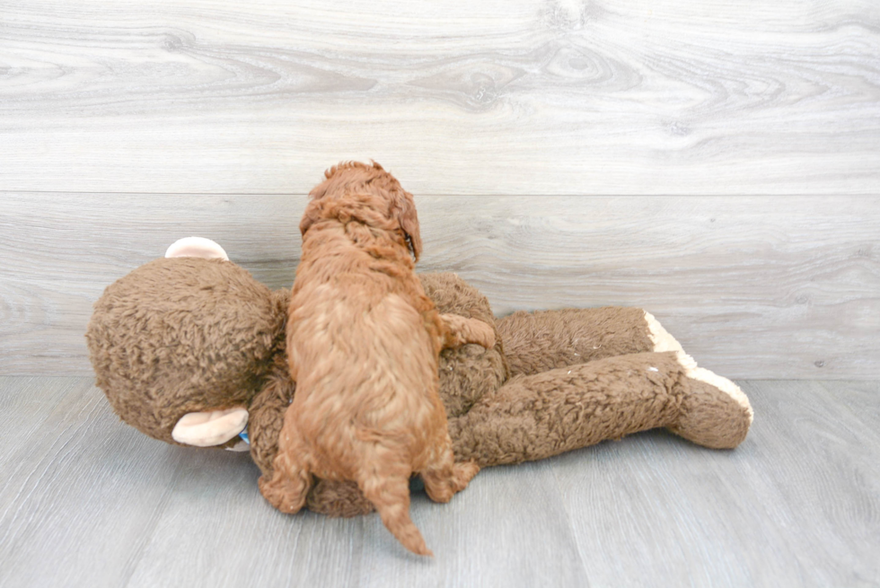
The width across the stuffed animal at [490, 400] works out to 25.2 cm.
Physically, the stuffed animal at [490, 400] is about 67.7 cm in length.
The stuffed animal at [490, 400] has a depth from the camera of 75.8 cm.
